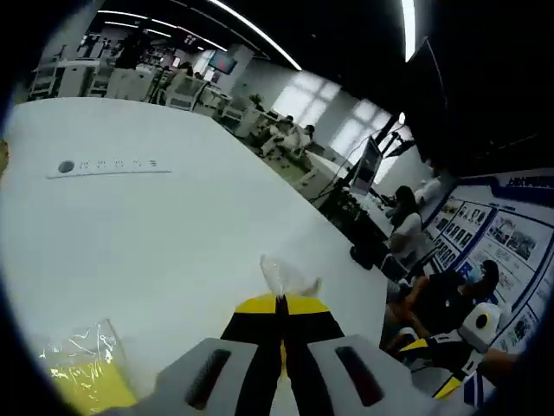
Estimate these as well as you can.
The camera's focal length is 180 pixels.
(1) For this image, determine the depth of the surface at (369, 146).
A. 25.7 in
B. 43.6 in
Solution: A
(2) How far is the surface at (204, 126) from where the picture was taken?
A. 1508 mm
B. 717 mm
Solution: B
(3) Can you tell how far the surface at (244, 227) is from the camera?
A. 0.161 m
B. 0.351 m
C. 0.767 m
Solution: B
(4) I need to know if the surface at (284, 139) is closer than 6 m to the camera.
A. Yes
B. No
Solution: A
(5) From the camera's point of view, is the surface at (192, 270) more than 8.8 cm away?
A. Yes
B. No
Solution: A
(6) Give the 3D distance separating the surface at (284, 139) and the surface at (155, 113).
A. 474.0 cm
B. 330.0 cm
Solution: B
